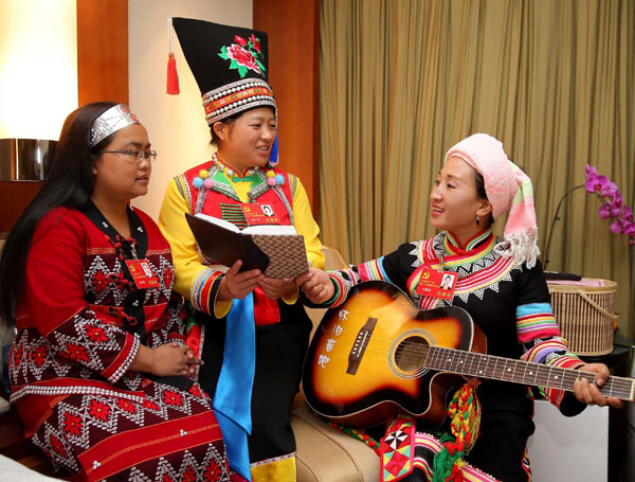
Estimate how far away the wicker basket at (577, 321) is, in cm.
219.1
